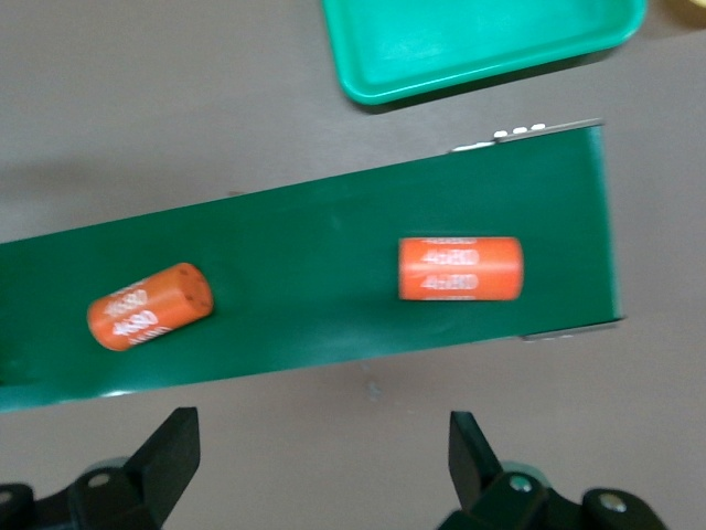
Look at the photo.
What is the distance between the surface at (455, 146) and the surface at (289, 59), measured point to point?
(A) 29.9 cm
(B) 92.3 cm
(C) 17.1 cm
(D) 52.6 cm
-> (C) 17.1 cm
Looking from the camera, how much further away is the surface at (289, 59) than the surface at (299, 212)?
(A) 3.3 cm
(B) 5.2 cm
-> (B) 5.2 cm
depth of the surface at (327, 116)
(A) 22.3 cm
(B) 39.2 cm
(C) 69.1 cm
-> (B) 39.2 cm
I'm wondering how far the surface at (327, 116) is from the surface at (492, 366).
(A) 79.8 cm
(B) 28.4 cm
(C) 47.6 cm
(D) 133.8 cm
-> (B) 28.4 cm
